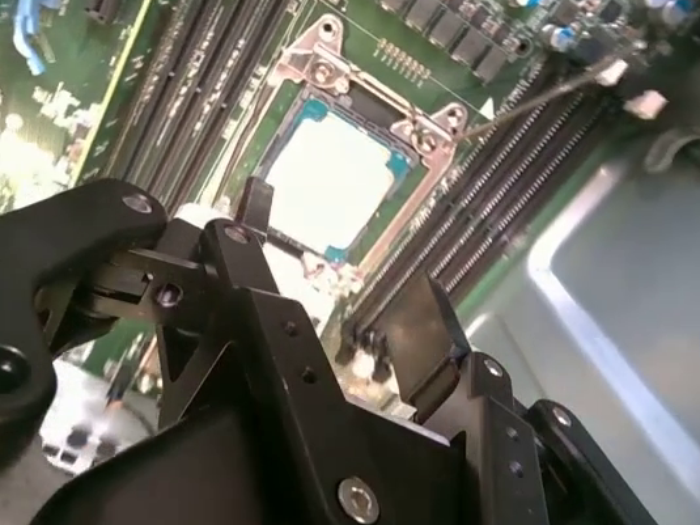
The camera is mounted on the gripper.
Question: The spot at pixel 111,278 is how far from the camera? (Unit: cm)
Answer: 9.0 cm

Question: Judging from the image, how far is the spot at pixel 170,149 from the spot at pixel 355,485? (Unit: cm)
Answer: 16.1 cm

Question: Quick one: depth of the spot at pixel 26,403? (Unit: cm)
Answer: 5.4 cm

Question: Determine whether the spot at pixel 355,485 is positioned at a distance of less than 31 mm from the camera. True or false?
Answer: false

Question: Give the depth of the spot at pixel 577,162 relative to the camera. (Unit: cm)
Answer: 21.1 cm

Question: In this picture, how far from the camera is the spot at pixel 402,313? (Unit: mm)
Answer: 151 mm

